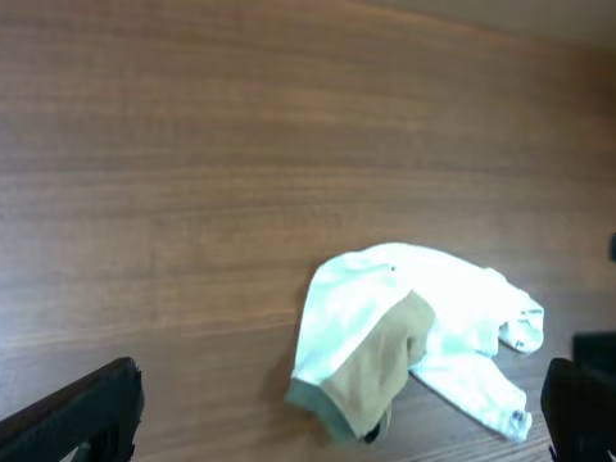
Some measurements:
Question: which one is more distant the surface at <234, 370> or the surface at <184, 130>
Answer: surface at <184, 130>

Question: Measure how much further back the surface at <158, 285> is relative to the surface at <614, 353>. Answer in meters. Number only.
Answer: 0.221

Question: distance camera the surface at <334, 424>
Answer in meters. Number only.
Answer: 0.339

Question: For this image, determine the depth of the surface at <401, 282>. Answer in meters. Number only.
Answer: 0.377

